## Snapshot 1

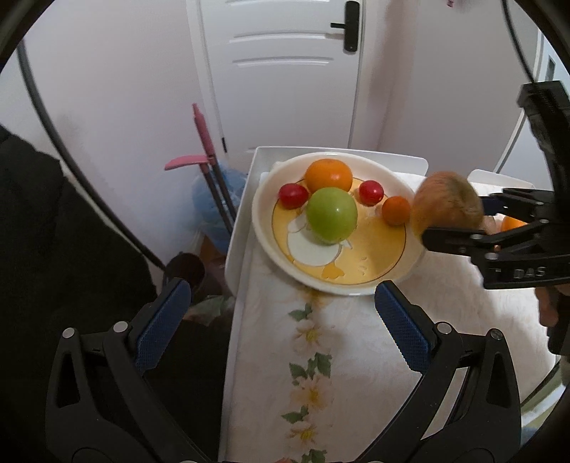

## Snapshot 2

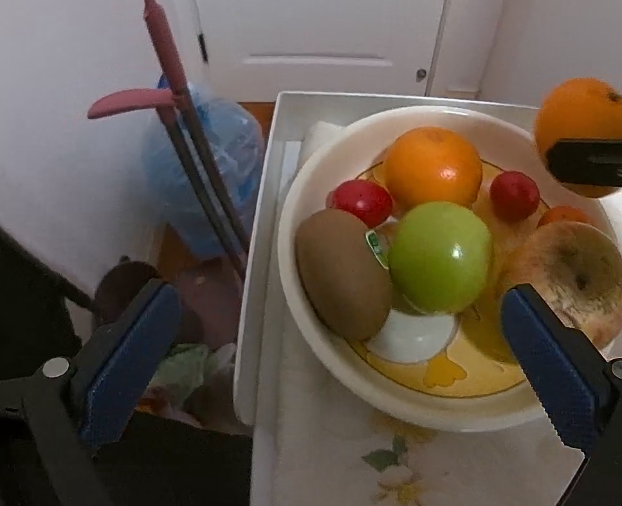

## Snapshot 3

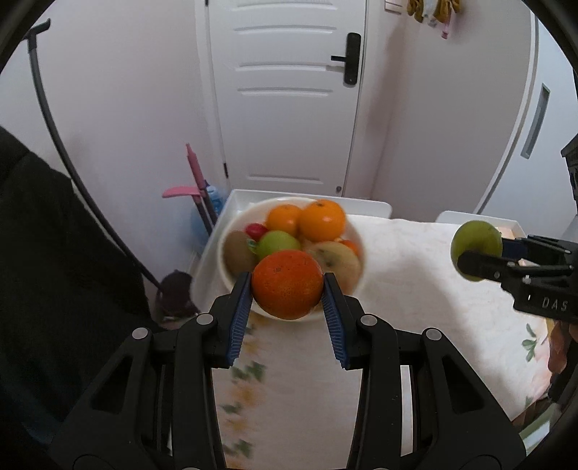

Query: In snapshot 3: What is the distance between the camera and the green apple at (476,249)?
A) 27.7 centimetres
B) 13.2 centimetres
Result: B)
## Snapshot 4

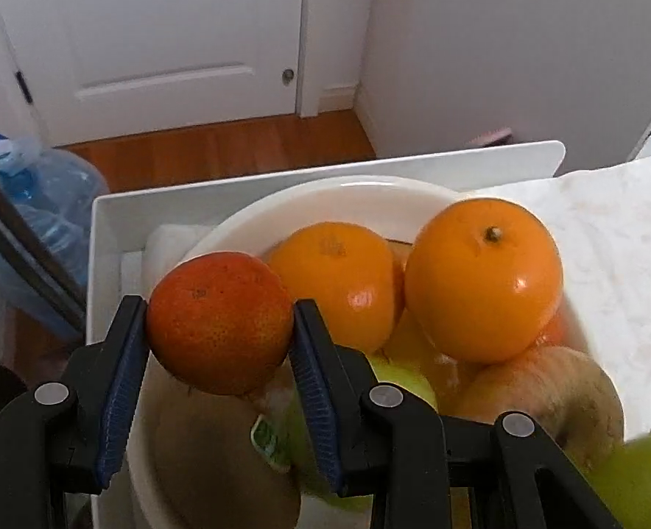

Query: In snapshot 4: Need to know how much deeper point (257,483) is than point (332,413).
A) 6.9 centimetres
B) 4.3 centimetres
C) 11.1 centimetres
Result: B)
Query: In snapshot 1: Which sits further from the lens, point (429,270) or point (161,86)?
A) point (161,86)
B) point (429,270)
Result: A)
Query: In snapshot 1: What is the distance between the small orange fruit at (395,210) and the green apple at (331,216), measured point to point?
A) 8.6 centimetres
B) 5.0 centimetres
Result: A)
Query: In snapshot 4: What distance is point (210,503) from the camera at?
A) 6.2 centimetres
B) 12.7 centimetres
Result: B)
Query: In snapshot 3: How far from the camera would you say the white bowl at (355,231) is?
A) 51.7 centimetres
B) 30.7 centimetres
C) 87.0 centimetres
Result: B)
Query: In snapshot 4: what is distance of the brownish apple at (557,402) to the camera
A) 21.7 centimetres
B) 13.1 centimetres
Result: B)
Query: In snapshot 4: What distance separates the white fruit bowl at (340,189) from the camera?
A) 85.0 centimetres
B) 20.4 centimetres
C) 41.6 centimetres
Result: B)
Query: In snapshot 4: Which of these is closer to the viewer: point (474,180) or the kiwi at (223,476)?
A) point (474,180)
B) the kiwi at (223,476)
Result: B)
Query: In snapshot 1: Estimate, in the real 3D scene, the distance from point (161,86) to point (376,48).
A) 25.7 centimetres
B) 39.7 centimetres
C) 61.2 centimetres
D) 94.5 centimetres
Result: D)
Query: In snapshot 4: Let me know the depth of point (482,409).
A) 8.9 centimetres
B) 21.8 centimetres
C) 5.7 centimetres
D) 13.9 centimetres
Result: D)
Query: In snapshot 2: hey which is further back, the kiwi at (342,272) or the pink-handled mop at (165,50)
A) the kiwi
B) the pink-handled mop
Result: B)
